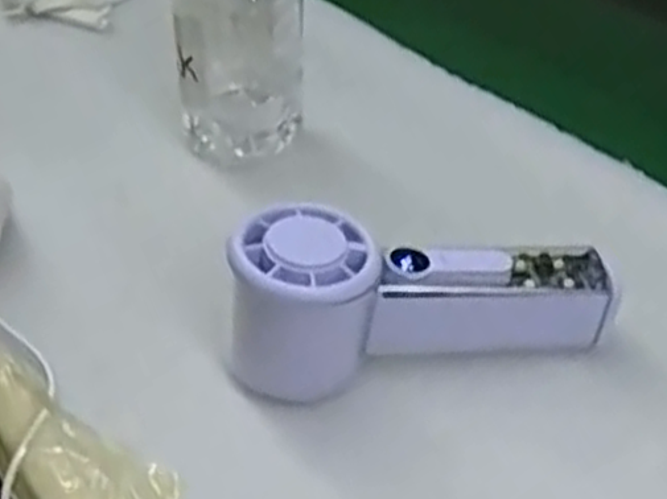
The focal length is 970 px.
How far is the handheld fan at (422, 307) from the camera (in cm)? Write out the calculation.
Edge pixels: (234, 307), (617, 292)
Physical size ≈ 15.4 cm
Size in pixels = √((617 - 234)² + (307 - 292)²) = 383 px
Depth = focal length × physical size / size in pixels = 970 × 15.4 / 383 = 39.0 cm
